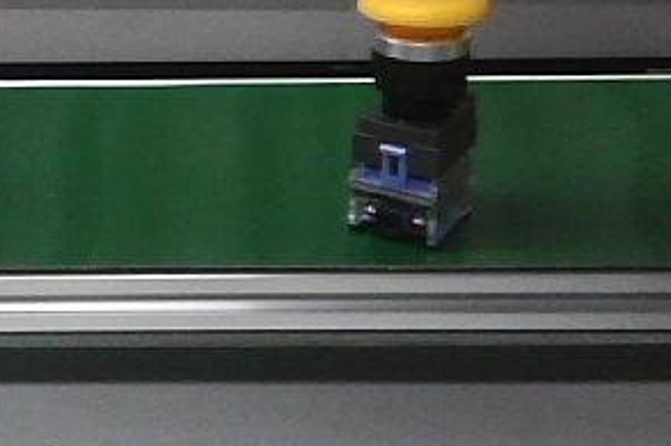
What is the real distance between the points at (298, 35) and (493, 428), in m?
0.355
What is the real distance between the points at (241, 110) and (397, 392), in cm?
12.7
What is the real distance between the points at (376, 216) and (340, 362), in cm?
8.0
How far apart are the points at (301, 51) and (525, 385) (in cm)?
33.4
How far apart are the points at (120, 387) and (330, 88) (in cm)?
15.1
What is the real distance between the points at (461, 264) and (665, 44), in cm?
41.3
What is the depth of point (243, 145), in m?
0.420
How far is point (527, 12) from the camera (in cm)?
67.4
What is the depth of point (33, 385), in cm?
39.9
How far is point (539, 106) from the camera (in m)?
0.443
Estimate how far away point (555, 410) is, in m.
0.382
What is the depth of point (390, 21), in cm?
32.7
